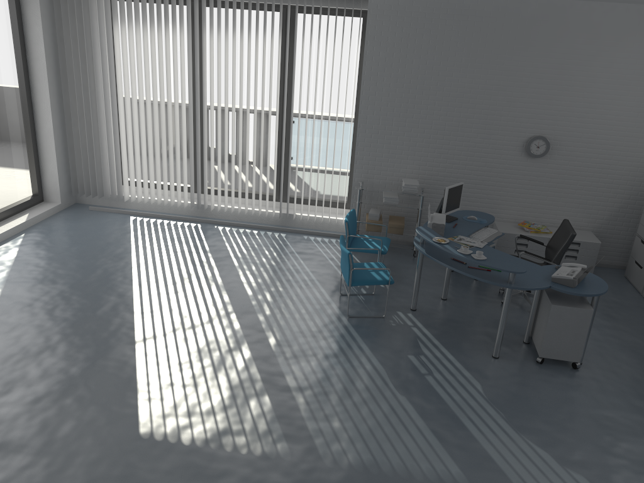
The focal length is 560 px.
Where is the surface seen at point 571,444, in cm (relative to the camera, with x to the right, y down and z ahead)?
(183, 149, 409)

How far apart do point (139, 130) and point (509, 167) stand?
5.29 meters

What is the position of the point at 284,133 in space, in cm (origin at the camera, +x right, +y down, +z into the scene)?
(-51, -147, 755)

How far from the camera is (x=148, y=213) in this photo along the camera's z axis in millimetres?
8068

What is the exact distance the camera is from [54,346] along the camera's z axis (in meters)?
4.84

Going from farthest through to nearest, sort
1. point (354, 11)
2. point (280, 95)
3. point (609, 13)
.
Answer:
point (280, 95) > point (354, 11) > point (609, 13)

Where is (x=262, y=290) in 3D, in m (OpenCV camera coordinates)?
(-0.65, 0.54, 6.09)

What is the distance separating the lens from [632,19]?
638 centimetres

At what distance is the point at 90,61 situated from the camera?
7.55 metres

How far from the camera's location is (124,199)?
8.12m

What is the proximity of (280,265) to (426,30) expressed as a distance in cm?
334

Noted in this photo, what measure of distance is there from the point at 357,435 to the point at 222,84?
18.2 feet

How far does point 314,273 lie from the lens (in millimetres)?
6597

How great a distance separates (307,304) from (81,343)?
7.22ft

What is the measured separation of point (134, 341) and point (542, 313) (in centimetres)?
372

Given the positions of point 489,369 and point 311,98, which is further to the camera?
point 311,98

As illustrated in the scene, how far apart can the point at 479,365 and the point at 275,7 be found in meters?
5.23

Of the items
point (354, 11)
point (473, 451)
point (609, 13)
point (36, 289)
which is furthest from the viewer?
point (354, 11)

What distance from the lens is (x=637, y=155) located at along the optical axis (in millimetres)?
6888

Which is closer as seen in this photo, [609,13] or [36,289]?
[36,289]

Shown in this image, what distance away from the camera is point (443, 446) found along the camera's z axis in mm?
3988

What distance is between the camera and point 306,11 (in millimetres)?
7318

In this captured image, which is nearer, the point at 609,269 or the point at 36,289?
the point at 36,289
